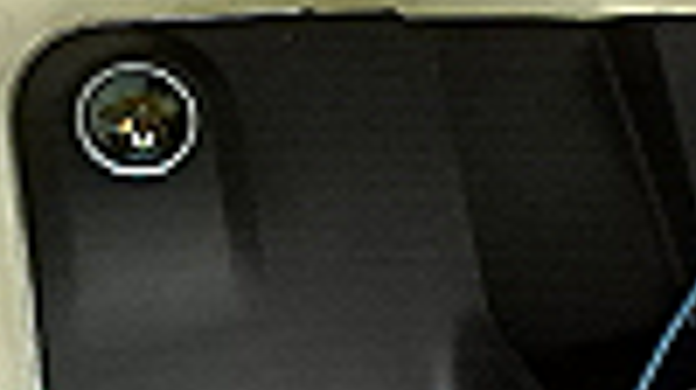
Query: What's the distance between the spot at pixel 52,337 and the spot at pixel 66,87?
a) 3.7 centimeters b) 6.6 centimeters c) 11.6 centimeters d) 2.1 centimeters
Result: c) 11.6 centimeters
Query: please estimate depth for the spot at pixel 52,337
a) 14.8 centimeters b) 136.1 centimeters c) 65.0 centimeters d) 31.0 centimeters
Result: d) 31.0 centimeters
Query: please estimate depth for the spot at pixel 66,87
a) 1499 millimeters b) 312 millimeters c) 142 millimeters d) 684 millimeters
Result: b) 312 millimeters
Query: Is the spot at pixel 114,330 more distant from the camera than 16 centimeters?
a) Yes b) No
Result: a) Yes
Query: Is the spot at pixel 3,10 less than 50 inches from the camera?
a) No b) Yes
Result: b) Yes
